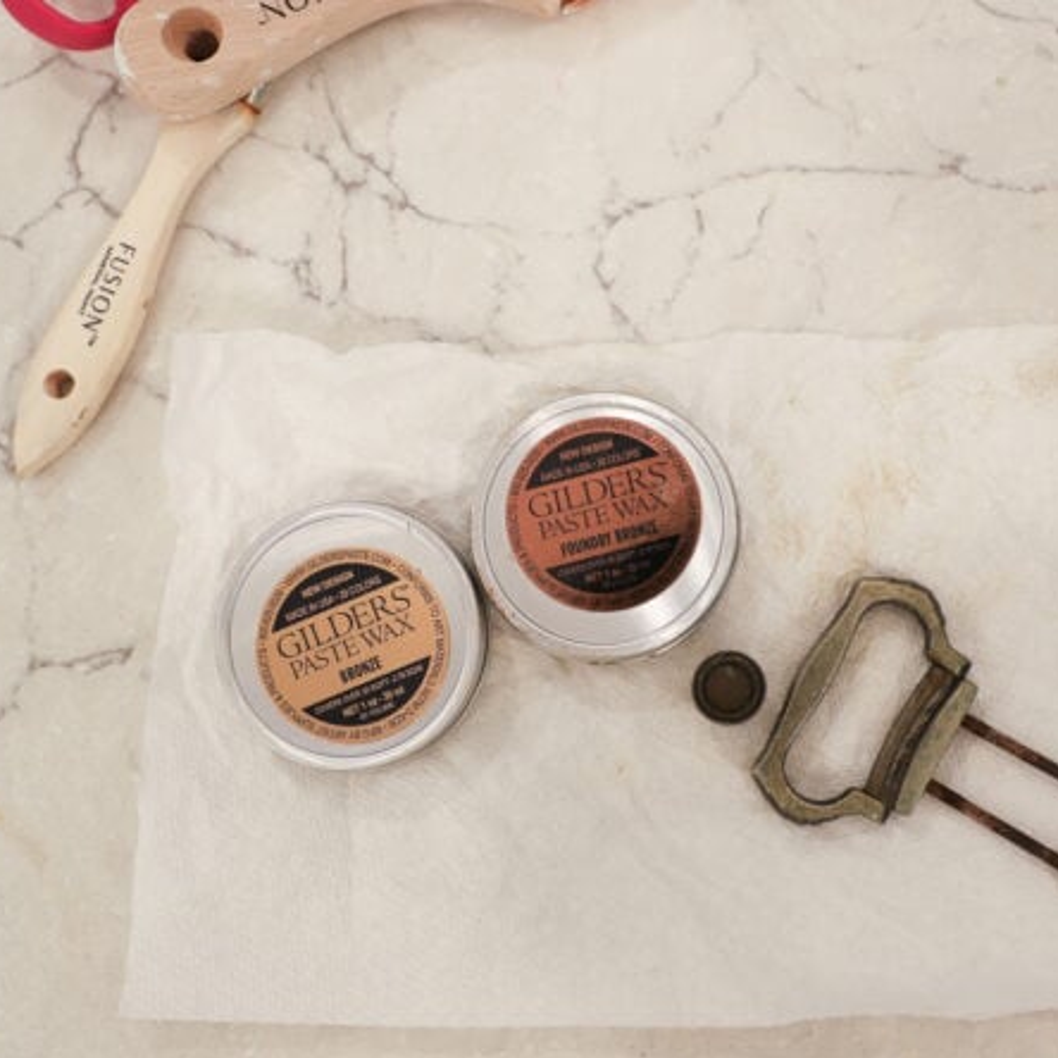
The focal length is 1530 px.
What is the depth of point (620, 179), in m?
0.39
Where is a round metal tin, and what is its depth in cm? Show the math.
Position in the image: (606, 527)
Endpoints: (537, 644), (670, 411)
Size in pixels = sqrt((670 - 537)^2 + (644 - 411)^2) = 268 px
True size: about 6.3 cm
Distance from the camera = focal length * true size / size in pixels = 1530 * 6.3 / 268 = 36.0 cm
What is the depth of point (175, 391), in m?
0.38
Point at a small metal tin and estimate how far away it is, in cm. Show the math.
Position in the image: (353, 635)
Endpoints: (315, 508), (389, 758)
Size in pixels = sqrt((389 - 315)^2 + (758 - 508)^2) = 261 px
True size: about 6.1 cm
Distance from the camera = focal length * true size / size in pixels = 1530 * 6.1 / 261 = 35.8 cm
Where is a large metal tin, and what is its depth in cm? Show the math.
Position in the image: (606, 623)
Endpoints: (475, 561), (737, 520)
Size in pixels = sqrt((737 - 475)^2 + (561 - 520)^2) = 265 px
True size: about 6.1 cm
Distance from the camera = focal length * true size / size in pixels = 1530 * 6.1 / 265 = 35.2 cm
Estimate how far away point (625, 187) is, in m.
0.39
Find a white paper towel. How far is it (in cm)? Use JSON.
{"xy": [658, 792], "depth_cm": 36.8}
